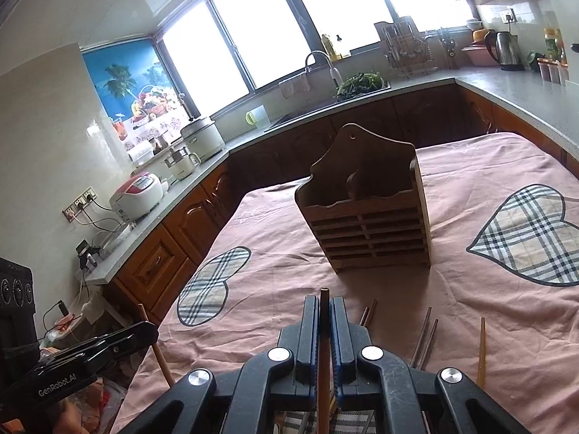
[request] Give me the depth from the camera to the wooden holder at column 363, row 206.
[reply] 29.0 centimetres
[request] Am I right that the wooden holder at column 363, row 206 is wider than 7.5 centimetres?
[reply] Yes
